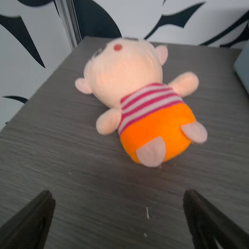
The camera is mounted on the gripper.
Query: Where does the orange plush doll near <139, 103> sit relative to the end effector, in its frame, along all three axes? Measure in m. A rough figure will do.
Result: Right by 0.03 m, up by 0.03 m and forward by 0.09 m
